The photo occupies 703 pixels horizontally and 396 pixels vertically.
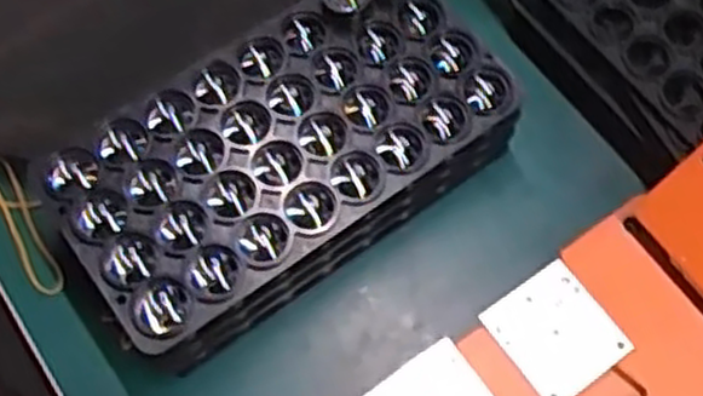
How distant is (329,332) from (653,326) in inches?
5.54

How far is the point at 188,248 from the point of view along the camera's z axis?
1.229 ft

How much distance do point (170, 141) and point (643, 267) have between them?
0.21 metres

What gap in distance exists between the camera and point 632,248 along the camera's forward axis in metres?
0.39

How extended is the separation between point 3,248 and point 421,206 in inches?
7.69

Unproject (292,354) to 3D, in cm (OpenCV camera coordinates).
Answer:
(-2.7, 7.0, 42.1)

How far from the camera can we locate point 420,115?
40.0 centimetres

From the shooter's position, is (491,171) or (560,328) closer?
(560,328)

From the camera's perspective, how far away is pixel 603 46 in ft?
1.40

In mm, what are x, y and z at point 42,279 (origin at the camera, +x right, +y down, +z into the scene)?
(-140, 37, 422)

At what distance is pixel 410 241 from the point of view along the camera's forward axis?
436mm

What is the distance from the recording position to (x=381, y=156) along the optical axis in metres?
0.39

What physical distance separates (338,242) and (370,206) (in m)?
0.02

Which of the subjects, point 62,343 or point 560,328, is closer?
point 560,328

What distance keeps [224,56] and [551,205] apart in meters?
0.17

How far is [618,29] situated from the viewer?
0.43m

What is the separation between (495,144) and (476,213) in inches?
1.34

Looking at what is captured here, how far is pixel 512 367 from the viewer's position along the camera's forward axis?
37.7 cm

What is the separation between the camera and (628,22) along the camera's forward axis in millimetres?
428

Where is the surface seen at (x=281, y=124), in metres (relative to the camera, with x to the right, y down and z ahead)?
(-0.030, -0.032, 0.395)
